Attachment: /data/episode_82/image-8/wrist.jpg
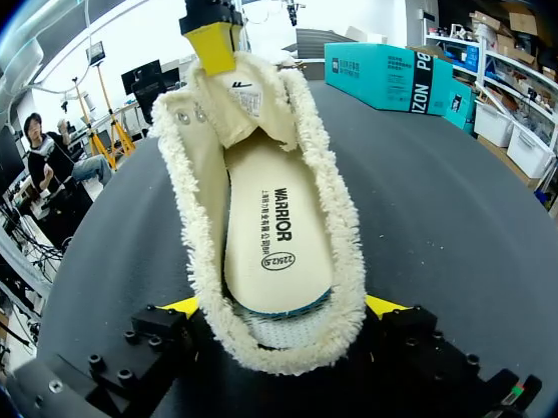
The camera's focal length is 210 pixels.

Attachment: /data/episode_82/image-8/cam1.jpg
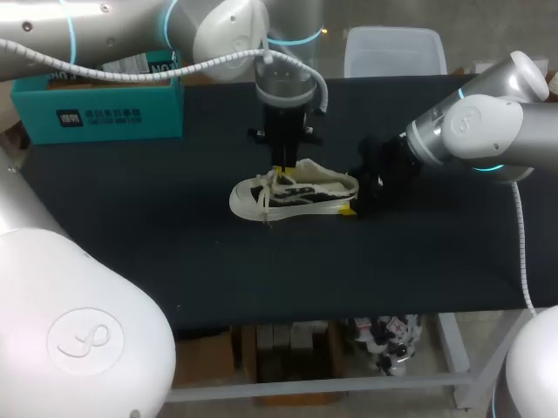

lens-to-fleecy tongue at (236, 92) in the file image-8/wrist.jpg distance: 0.124 metres
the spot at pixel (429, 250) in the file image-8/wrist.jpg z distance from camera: 0.123 metres
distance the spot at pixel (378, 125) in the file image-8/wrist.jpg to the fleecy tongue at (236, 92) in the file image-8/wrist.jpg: 0.260 metres
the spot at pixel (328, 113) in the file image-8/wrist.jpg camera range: 0.338 metres
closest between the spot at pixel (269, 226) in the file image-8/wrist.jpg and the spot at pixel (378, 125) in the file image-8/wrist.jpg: the spot at pixel (269, 226) in the file image-8/wrist.jpg
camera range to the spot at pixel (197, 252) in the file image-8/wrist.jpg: 0.078 metres
